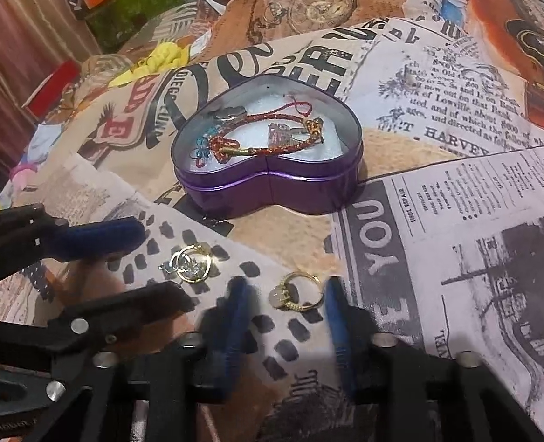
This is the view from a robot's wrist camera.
1. For this image, determine the depth of the heart tin at x=266, y=168. In mm, please. Answer in JSON.
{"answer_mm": 135}
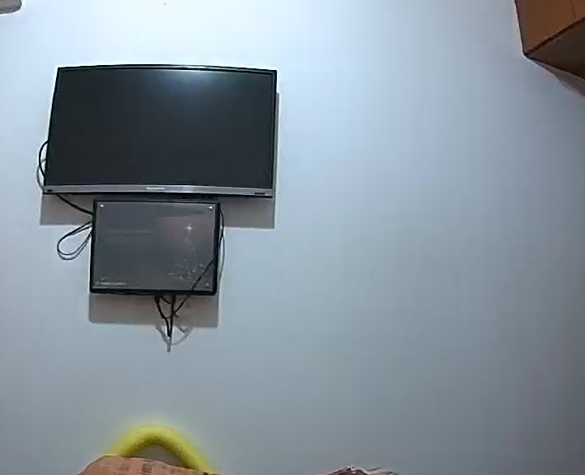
2. For this image, determine the depth of the pale wall at x=428, y=233. In mm, please. Answer in JSON.
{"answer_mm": 1763}
